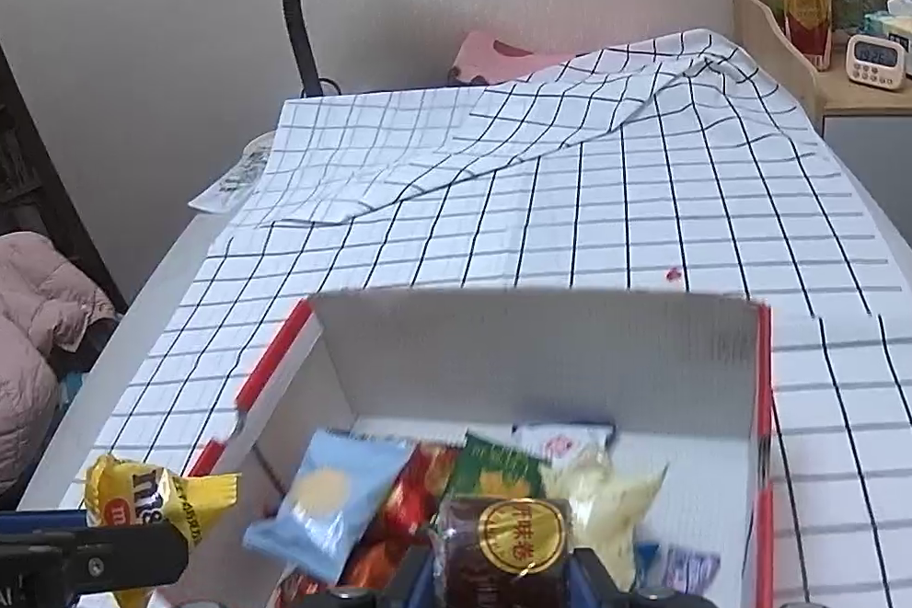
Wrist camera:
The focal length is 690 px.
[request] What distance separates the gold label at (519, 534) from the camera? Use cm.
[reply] 14.5 centimetres
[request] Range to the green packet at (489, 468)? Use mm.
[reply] 387 millimetres
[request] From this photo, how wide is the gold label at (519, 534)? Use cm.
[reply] 1.8 centimetres
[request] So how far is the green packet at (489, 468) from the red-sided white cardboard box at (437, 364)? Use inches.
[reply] 3.5 inches
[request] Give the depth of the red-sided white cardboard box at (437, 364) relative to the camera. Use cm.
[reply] 44.2 centimetres
